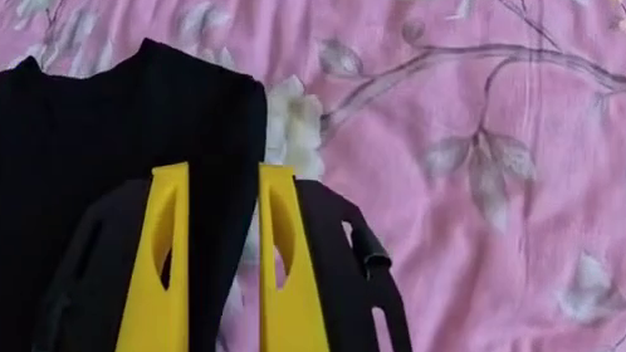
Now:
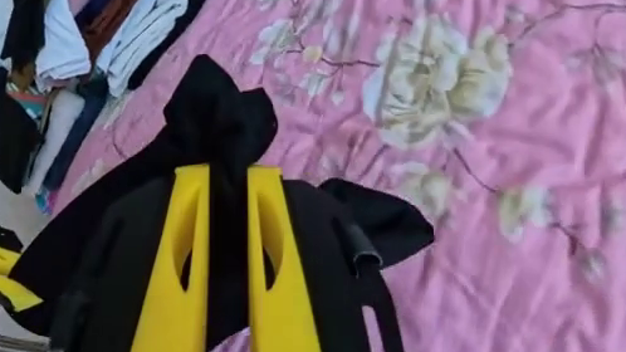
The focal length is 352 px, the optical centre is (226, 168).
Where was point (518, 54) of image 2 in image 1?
[338, 137]
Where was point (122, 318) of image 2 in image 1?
on the gripper
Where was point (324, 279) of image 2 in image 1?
on the gripper
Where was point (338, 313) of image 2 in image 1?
on the gripper
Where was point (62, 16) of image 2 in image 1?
out of view
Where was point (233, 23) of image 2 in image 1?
out of view
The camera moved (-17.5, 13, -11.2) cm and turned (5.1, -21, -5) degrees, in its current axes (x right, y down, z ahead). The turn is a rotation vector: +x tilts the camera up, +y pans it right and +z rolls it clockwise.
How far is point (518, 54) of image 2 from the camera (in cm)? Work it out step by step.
Match in image 1: (338, 137)
Lens distortion: too large to triangulate
Estimated depth ≈ 29.5 cm
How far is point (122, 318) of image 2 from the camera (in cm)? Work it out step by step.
Match in image 1: it moves with the camera, so can't triangulate
Estimated depth ≈ 6.9 cm
